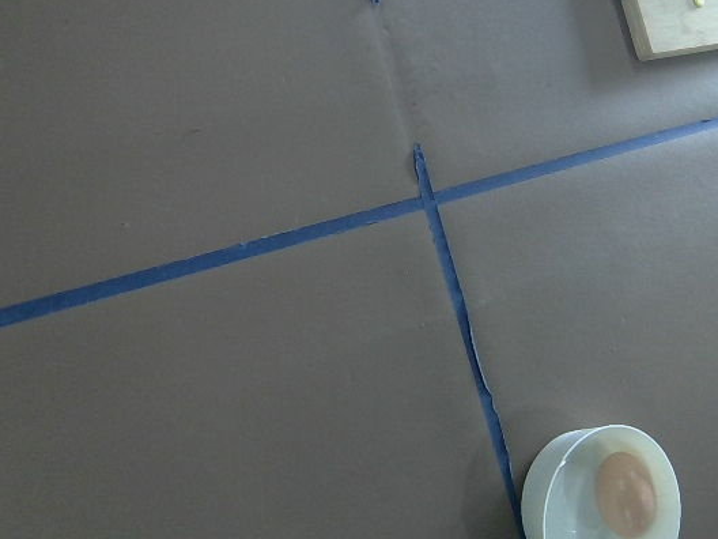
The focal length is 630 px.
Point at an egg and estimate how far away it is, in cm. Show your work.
Position in the image: (623, 483)
Endpoints: (596, 495), (656, 495)
Span in the image = 656 - 596 = 60 px
Actual span ≈ 4.2 cm
Distance from the camera = focal length · actual span / span in the image = 630 · 4.2 / 60 = 44.1 cm
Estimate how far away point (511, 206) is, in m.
0.481
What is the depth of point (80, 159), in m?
0.364
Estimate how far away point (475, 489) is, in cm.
43.4
